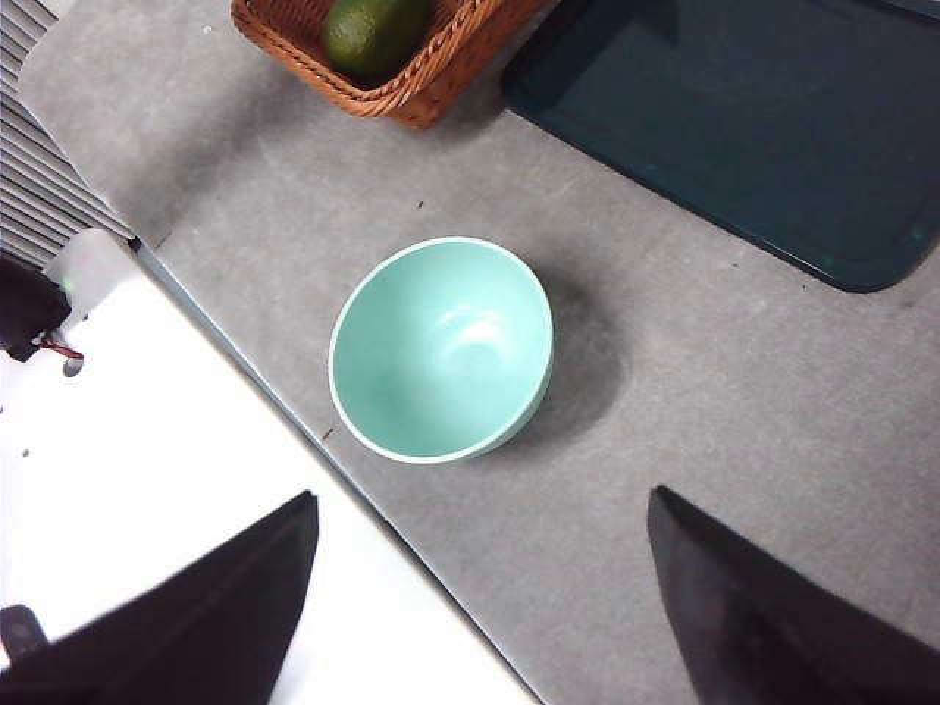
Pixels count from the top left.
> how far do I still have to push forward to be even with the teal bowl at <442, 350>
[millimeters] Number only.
258
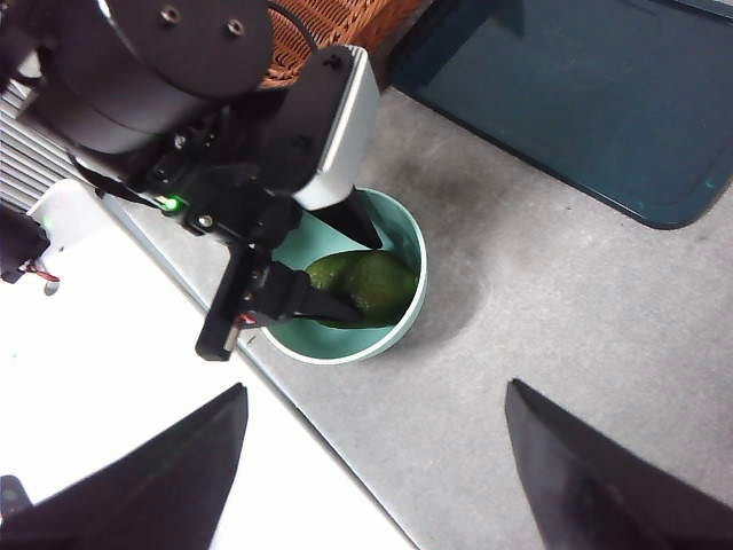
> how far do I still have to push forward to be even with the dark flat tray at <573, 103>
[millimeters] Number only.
287
